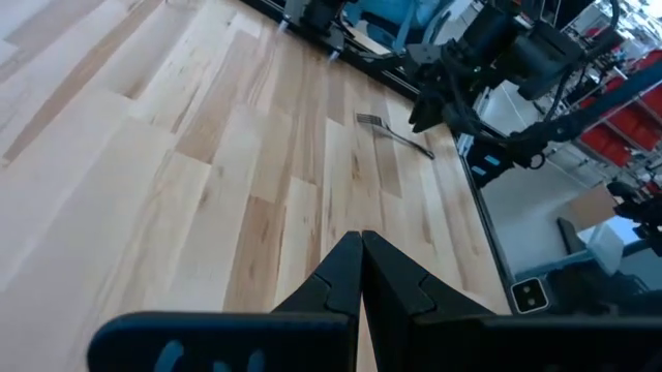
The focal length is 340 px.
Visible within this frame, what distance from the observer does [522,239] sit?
102.44 inches

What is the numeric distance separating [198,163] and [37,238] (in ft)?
0.464

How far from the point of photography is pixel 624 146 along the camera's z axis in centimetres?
382.9

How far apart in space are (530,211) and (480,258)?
2.921 metres

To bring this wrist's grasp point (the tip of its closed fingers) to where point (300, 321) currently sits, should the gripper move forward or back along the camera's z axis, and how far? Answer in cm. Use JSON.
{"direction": "back", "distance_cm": 7.5}

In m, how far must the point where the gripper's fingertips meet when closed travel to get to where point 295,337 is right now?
0.077

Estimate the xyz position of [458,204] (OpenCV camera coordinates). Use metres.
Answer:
(0.217, 0.027, 0.578)

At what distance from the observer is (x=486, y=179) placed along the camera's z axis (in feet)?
2.872

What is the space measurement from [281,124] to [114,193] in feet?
0.732

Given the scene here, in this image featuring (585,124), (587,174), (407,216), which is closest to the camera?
(407,216)

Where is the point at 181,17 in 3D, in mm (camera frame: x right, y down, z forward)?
(-211, -239, 462)

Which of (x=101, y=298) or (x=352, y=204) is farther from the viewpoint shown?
(x=352, y=204)

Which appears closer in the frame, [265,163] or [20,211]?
[20,211]

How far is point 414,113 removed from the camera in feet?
1.808

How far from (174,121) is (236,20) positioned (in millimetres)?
270

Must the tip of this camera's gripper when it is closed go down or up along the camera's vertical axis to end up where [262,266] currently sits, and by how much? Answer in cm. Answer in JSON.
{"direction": "down", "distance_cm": 5.3}

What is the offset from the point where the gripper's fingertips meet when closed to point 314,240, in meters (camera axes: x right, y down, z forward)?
(-0.030, 0.037, 0.254)

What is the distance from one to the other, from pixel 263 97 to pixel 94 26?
199 millimetres

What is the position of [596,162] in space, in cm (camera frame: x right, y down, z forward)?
(318.0, -31.4, 400.4)

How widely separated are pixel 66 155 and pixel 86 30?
17.4 cm

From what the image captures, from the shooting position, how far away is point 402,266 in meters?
0.078

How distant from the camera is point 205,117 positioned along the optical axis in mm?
380

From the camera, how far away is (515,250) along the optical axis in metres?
2.443

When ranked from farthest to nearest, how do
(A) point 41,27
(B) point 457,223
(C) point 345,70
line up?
(C) point 345,70 > (B) point 457,223 > (A) point 41,27

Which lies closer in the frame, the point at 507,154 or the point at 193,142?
the point at 193,142

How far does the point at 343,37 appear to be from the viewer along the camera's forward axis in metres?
0.657

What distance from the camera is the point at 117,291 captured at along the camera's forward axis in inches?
9.37
